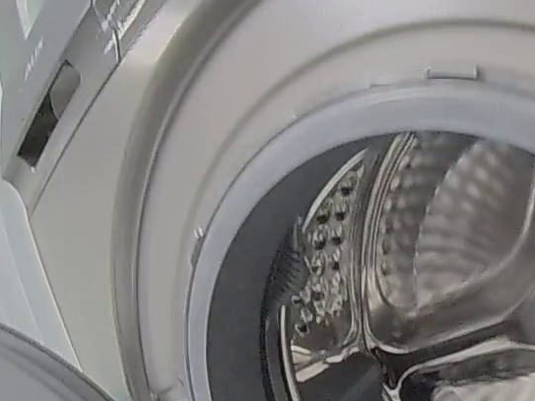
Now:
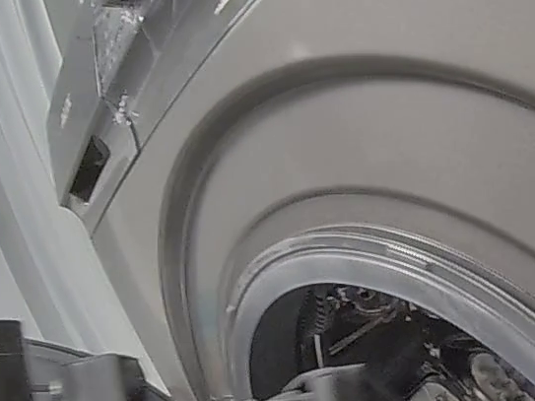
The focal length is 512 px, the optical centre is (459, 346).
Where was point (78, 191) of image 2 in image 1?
[27, 152]
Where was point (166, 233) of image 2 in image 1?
[129, 162]
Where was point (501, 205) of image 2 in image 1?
out of view
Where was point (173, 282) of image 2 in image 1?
[127, 233]
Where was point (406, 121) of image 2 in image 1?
out of view
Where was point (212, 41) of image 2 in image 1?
out of view
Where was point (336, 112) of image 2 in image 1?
out of view
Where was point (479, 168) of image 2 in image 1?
out of view
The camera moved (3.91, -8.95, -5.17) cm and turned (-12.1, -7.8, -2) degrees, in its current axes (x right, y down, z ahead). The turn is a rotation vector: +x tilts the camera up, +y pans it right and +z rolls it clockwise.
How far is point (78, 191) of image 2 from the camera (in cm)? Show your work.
Same point in image 1: (27, 152)
Lens distortion: too large to triangulate
Estimated depth ≈ 35.8 cm
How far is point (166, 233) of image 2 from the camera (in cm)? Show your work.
Same point in image 1: (129, 162)
Lens distortion: too large to triangulate
Estimated depth ≈ 29.5 cm
